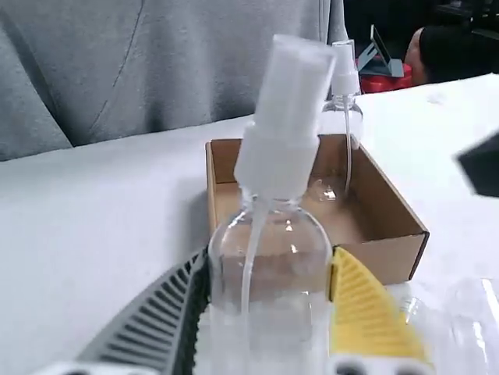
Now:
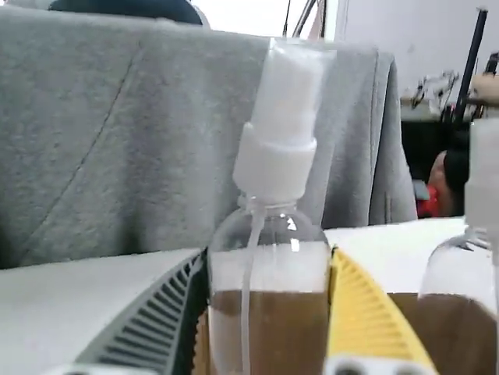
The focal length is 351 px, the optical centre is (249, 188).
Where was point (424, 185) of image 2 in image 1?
[401, 64]
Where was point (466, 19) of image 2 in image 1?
out of view
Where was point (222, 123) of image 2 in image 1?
[208, 35]
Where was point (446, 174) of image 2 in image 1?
[421, 50]
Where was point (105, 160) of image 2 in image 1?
[134, 69]
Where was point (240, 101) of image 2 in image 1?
[219, 18]
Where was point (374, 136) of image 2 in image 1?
[322, 32]
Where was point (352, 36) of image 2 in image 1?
out of view
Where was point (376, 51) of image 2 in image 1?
out of view
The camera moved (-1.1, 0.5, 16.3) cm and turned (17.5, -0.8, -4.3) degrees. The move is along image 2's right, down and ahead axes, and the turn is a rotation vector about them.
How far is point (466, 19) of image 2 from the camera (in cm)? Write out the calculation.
In image 1: out of view, so can't triangulate
Depth ≈ 264.9 cm
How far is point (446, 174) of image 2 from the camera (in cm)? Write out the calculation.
In image 1: (421, 50)
Lens distortion: small
Corrected for the turn = (421, 50) rotated by (-17.5, 0.8, 4.3) degrees = (422, 175)
Disparity in x = 422 − 446 = -24 px
Pixels from centre = 422 − 249 = 173 px
Depth = (focal length × move right − pixels from centre × move ahead) ÷ disparity = (351 × (-1.1) − 173 × 16.3) ÷ (-24) = (-386.1 − 2819.9) ÷ (-24) = -3206 ÷ (-24) = 133.6 cm
